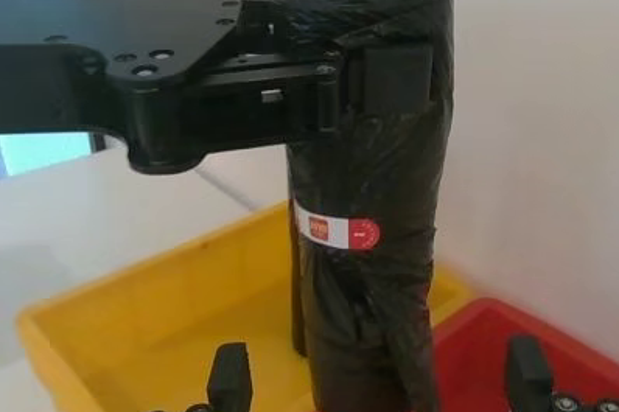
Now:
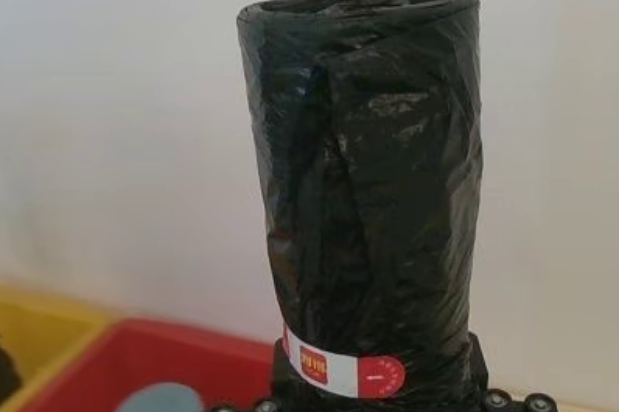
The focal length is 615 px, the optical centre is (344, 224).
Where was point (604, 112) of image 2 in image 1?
out of view
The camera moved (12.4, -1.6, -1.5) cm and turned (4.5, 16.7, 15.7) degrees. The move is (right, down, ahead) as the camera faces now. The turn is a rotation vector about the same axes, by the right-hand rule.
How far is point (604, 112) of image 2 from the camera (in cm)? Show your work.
Same point in image 1: out of view, so can't triangulate
Depth ~ 22.3 cm
